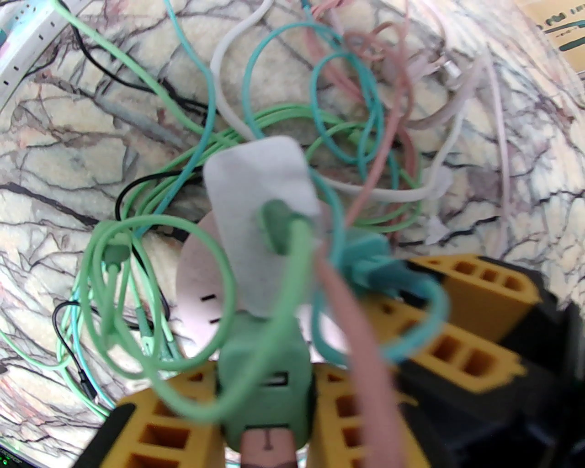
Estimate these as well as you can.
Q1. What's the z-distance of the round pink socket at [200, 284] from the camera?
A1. 144 millimeters from the camera.

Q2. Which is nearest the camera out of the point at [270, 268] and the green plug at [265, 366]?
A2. The green plug at [265, 366] is closer.

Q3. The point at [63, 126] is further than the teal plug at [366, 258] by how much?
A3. Around 53 millimeters deeper.

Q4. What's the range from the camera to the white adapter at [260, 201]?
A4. Roughly 93 millimeters from the viewpoint.

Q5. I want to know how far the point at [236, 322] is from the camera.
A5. Around 89 millimeters.

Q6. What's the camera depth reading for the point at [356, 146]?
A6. Approximately 186 millimeters.

